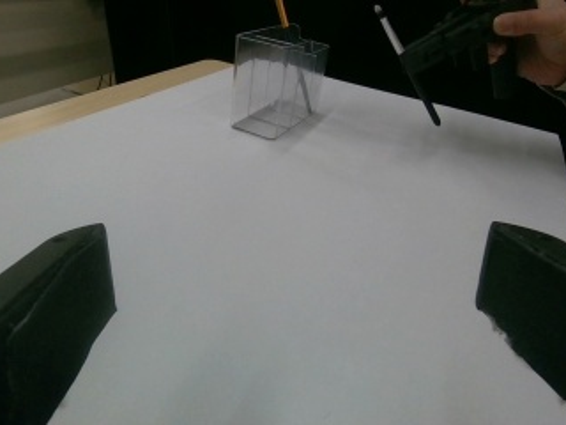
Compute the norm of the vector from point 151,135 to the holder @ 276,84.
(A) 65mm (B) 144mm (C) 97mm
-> (B) 144mm
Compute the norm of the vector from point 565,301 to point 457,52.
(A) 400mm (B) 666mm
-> (A) 400mm
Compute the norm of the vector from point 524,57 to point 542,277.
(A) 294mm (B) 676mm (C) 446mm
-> (C) 446mm
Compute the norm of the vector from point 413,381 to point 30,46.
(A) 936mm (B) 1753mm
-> (B) 1753mm
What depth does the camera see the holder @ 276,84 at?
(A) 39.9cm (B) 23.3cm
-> (A) 39.9cm
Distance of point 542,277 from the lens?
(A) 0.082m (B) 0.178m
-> (A) 0.082m
